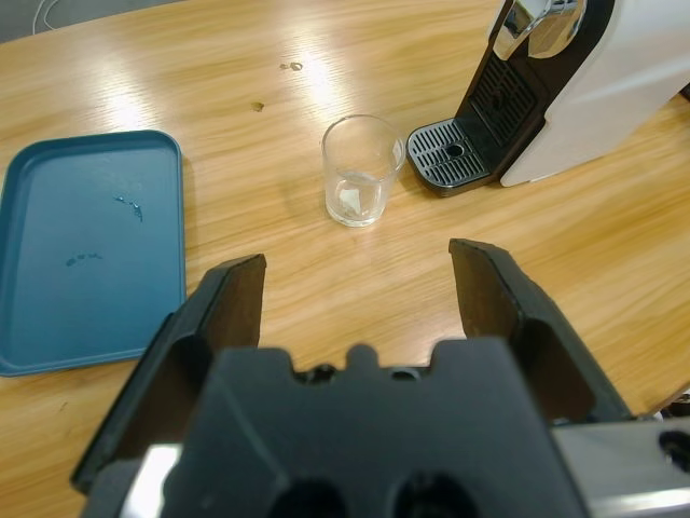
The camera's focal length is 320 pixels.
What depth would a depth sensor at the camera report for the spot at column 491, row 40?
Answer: 28.6 cm
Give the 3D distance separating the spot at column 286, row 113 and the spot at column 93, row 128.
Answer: 21.1 cm
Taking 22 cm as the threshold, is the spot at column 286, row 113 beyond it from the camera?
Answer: Yes
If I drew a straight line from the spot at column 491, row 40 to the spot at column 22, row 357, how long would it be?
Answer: 49.7 cm
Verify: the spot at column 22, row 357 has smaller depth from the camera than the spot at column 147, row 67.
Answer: Yes
